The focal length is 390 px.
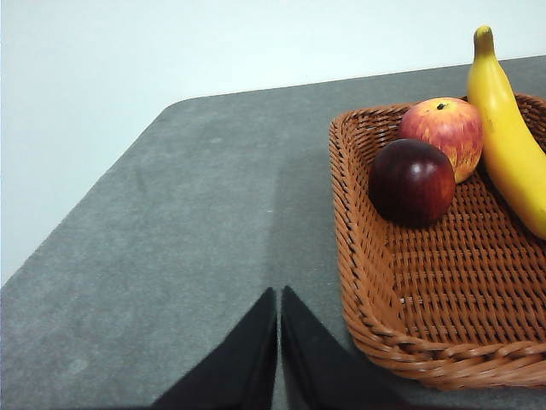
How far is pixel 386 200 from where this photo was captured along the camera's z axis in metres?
0.30

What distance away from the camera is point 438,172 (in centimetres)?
28.3

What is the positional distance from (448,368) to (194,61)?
0.67 metres

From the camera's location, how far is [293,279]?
0.30 m

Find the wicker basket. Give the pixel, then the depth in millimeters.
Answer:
(374, 325), 179 millimeters

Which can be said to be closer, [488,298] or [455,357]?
[455,357]

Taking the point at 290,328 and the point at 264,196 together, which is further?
the point at 264,196

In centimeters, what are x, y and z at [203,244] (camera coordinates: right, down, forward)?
(-6.9, 3.6, 35.1)

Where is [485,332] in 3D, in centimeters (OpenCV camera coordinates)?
(11.9, 7.4, 22.6)

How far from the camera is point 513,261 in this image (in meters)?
0.27

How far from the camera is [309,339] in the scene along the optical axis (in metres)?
0.09

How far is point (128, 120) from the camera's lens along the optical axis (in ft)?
2.51

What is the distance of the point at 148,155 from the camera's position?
547mm

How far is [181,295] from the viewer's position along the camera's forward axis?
301 mm

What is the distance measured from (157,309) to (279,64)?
1.743 ft

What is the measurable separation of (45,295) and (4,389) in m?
0.09

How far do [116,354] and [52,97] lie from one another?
0.65 metres

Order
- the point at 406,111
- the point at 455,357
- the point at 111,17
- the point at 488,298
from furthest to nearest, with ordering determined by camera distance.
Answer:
1. the point at 111,17
2. the point at 406,111
3. the point at 488,298
4. the point at 455,357
